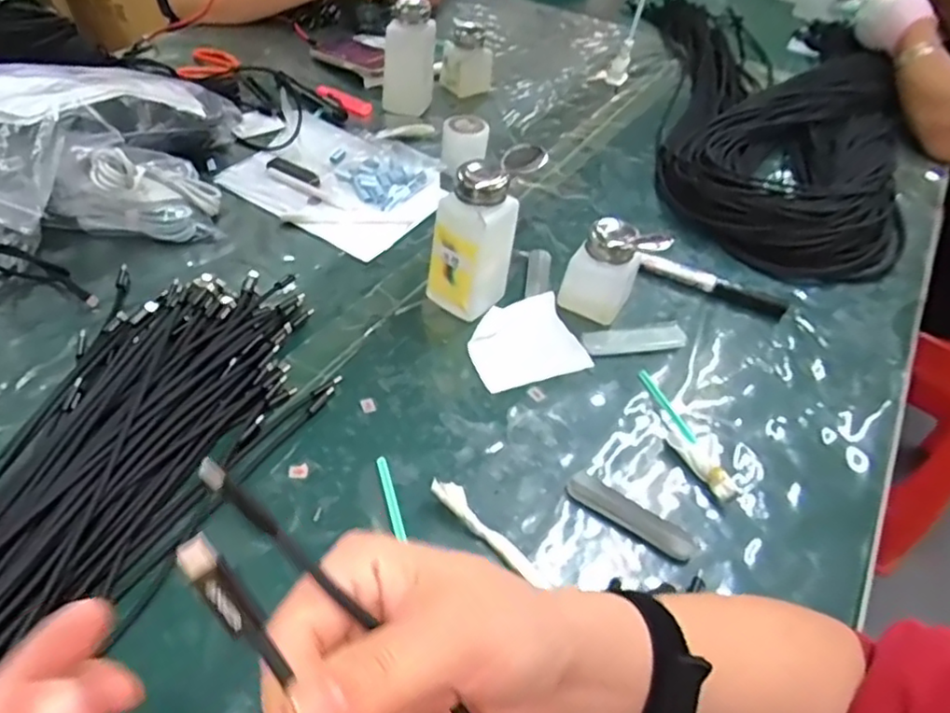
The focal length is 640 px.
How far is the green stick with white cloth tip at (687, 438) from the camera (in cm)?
46.7
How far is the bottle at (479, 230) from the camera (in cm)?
52.0
